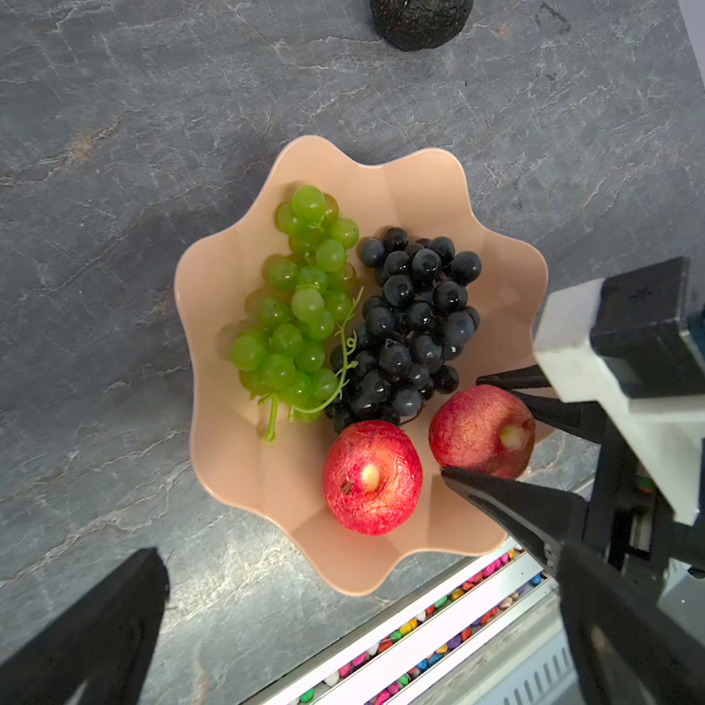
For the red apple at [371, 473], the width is 5 cm.
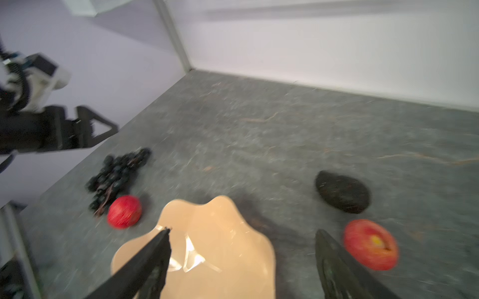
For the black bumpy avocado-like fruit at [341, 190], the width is 5 cm.
